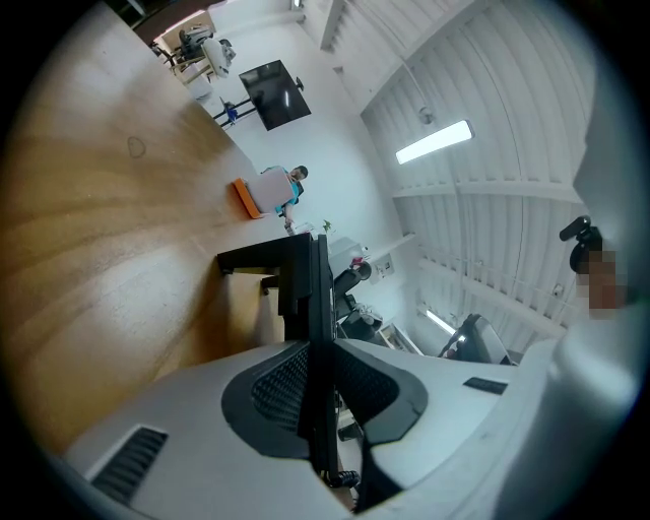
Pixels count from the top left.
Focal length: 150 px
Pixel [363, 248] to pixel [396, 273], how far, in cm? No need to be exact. 123 cm
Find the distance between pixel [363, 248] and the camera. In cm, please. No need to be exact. 241 cm
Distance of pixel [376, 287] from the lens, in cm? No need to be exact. 305 cm
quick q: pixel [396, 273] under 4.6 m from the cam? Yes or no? yes
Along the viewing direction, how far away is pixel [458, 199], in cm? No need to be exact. 148 cm
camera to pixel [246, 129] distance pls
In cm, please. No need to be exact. 193 cm
